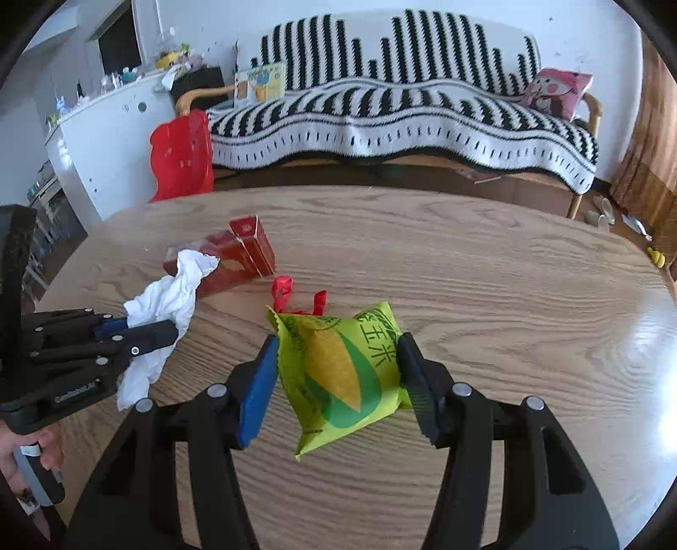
Compare the depth of pixel column 213, row 473 and pixel column 390, row 172; which is closer to the camera? Answer: Pixel column 213, row 473.
Relative to the camera, is pixel column 315, row 365 farther off than pixel column 356, row 432? Answer: No.
Pixel column 138, row 404 and pixel column 315, row 365: distance (inches)? Answer: 2.9 inches.
Distance from camera: which is greater, pixel column 475, row 260 or the tissue at column 169, row 296? Answer: Pixel column 475, row 260.
